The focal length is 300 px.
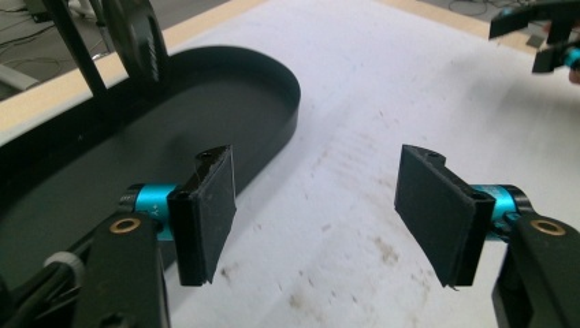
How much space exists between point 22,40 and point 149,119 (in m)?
1.670

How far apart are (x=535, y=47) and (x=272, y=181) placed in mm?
525

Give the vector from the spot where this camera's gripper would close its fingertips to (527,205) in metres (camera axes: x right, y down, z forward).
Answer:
(0.053, 0.004, -0.035)

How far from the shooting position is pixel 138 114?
0.285m

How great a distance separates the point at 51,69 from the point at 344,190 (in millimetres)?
1558

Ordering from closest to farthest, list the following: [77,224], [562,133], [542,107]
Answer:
1. [77,224]
2. [562,133]
3. [542,107]

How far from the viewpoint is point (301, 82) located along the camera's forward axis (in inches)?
13.40

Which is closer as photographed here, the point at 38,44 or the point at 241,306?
the point at 241,306

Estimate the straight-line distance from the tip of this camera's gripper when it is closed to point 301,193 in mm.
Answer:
133

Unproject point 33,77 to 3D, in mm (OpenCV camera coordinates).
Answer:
(-1075, -365, 1233)

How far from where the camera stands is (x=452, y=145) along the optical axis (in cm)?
29.5

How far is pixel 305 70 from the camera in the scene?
35.7 centimetres

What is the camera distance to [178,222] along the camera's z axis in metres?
0.075

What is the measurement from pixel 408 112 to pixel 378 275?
18.8cm

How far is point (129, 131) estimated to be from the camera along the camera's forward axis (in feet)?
0.890

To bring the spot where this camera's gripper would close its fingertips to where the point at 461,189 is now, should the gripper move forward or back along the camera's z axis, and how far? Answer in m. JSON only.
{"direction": "back", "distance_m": 0.036}

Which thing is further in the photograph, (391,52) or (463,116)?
(391,52)

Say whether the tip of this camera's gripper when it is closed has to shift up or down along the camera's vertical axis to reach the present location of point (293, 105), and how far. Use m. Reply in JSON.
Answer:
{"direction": "up", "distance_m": 0.064}

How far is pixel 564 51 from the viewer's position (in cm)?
29.6

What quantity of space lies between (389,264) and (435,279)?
33 mm

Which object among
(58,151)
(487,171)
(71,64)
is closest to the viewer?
(58,151)

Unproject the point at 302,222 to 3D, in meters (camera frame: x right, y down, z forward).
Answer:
(0.010, 0.044, 0.228)

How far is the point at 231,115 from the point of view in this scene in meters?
0.295

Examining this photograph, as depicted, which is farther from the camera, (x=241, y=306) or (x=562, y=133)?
(x=562, y=133)

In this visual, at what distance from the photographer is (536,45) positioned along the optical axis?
0.489m

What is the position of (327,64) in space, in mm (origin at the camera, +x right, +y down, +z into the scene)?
(46, -123, 368)

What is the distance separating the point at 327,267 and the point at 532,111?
1.036ft
